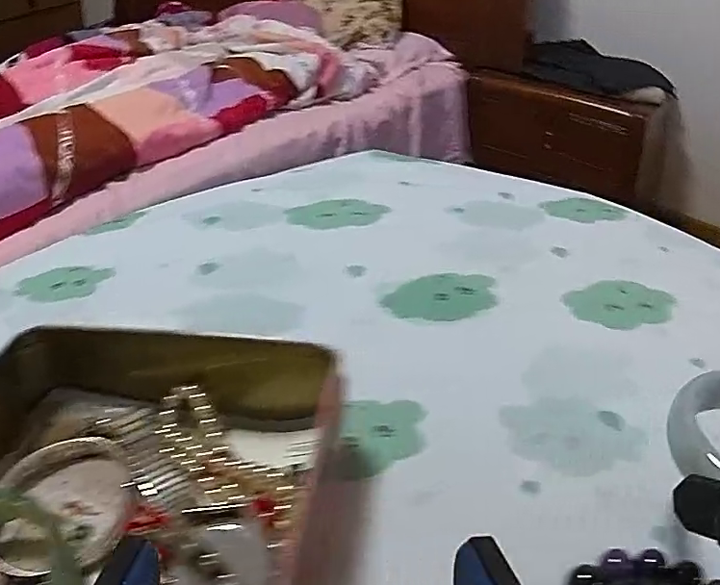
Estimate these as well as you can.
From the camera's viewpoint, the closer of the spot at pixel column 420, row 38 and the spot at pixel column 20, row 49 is the spot at pixel column 420, row 38.
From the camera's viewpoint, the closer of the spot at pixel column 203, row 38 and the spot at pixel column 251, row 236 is the spot at pixel column 251, row 236.
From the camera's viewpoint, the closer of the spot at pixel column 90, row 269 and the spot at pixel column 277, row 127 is the spot at pixel column 90, row 269.
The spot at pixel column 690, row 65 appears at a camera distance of 1.51 metres.
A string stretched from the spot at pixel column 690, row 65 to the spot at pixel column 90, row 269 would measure 1.79 metres.
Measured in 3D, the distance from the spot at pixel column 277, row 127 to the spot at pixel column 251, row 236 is 0.85 metres.
